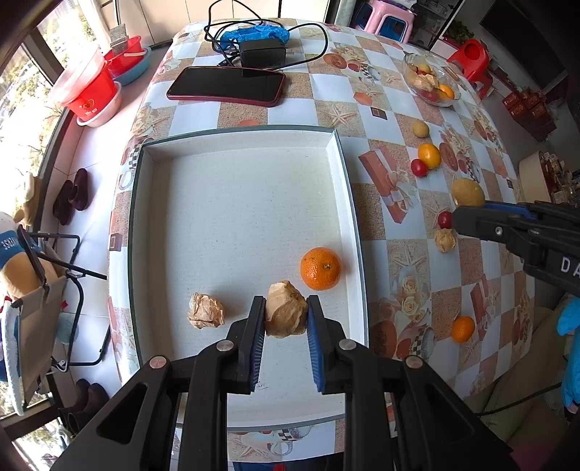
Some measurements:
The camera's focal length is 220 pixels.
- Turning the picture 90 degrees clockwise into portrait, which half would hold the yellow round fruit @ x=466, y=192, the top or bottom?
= bottom
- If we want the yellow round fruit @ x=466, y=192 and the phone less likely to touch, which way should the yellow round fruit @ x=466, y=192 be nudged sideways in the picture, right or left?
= right
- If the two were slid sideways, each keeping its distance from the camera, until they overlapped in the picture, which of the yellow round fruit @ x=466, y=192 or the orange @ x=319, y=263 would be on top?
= the yellow round fruit
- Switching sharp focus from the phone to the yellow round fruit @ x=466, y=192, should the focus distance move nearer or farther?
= nearer
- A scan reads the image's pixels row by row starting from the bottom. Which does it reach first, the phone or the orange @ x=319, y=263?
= the orange
